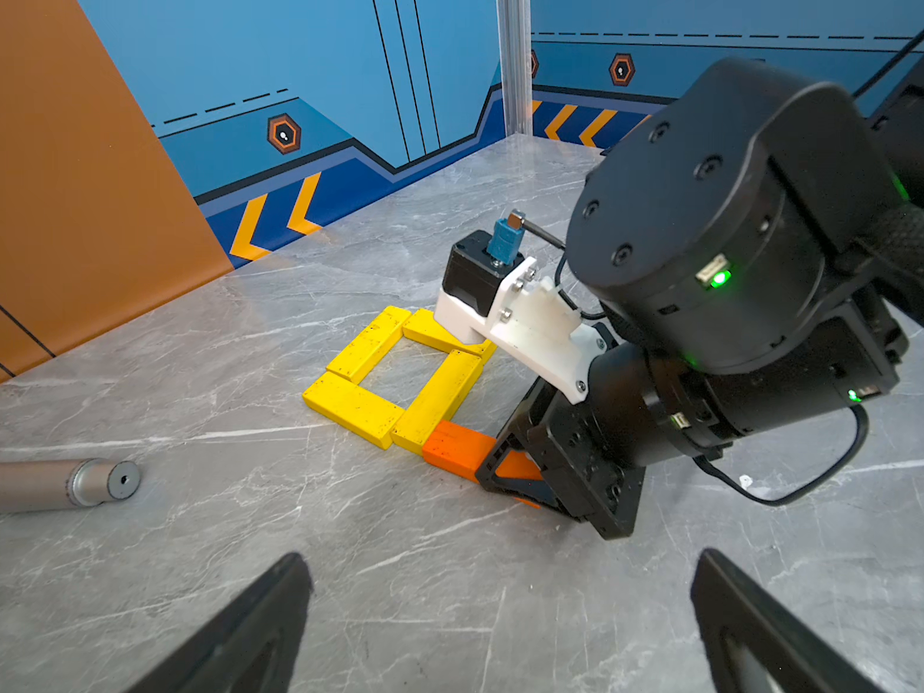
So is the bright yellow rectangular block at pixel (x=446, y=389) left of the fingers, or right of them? Going by the photo, left.
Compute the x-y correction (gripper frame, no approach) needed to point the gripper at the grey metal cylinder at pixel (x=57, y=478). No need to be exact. The alignment correction needed for the grey metal cylinder at pixel (x=57, y=478) in gripper coordinates is 31 centimetres left and 11 centimetres down.
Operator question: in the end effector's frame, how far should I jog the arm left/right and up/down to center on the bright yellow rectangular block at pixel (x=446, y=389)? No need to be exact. The alignment correction needed for the bright yellow rectangular block at pixel (x=446, y=389) in gripper coordinates is 5 centimetres left and 9 centimetres down.
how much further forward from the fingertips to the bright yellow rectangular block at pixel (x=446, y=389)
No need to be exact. Around 21 centimetres to go.
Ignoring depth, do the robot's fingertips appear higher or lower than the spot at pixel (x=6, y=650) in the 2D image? The robot's fingertips are higher in the 2D image.
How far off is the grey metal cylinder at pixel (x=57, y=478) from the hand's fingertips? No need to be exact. About 36 centimetres from the grey metal cylinder at pixel (x=57, y=478).
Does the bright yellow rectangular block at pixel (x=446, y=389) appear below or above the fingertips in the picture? The bright yellow rectangular block at pixel (x=446, y=389) appears above the fingertips in the picture.
